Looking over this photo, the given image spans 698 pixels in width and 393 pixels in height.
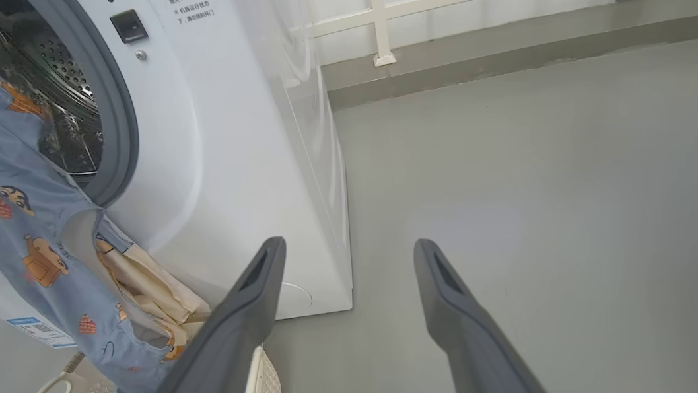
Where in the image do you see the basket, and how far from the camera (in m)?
[264,387], 0.354 m

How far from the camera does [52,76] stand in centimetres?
54.2

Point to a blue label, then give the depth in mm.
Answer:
(39,329), 505 mm

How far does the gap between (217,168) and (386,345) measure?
33.6cm

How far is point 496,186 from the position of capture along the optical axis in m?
0.645

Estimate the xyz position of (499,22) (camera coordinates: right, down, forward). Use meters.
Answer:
(0.500, -0.580, 1.080)

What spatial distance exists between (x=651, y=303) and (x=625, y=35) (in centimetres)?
85.3

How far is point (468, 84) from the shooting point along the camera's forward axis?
97.8 centimetres

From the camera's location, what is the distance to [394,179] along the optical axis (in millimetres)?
722

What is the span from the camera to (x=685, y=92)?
29.03 inches

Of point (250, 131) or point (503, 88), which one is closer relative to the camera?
point (250, 131)

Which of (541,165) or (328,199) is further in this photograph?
(541,165)

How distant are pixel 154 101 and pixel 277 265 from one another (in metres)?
0.266

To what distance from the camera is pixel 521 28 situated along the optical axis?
103.8 cm

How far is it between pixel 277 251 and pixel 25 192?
349 millimetres

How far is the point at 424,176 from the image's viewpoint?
28.04 inches

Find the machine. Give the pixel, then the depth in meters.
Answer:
(233, 121), 0.281 meters

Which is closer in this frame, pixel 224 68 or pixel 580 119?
pixel 224 68

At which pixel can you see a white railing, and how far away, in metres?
(380, 17), 0.943 metres

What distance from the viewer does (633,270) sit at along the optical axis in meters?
0.467

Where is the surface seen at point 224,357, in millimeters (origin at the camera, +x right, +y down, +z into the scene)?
(-24, 31, 62)
